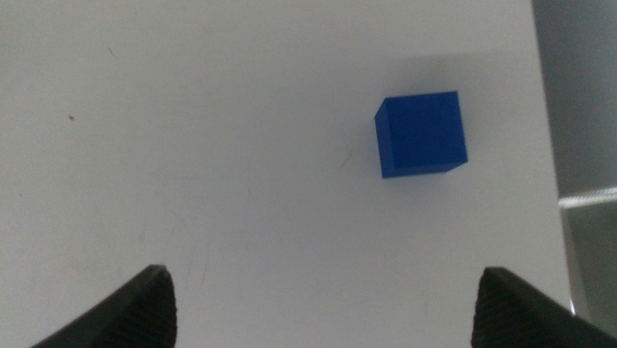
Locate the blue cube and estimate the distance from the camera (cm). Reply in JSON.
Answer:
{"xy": [421, 133], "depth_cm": 32.5}

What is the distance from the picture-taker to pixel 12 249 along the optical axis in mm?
364

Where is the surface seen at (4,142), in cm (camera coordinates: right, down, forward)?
(-23.1, -2.4, 37.3)

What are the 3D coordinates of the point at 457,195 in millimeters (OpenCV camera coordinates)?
(112, 16, 374)

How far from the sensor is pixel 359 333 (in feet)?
1.182

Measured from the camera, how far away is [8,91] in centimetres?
37.9

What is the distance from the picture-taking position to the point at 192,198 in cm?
37.0

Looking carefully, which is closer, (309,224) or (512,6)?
(309,224)

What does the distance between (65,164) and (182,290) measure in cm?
13.1

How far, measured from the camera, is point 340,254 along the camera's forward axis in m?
0.366

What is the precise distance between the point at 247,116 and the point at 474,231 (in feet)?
0.629

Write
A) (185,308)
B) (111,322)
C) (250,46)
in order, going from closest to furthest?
(111,322)
(185,308)
(250,46)

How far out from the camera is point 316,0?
394mm

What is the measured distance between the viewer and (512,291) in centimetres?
10.2

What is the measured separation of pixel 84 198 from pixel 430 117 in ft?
0.846

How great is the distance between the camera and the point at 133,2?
391 mm

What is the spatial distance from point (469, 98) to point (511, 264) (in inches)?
5.05

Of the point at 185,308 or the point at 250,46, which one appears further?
the point at 250,46
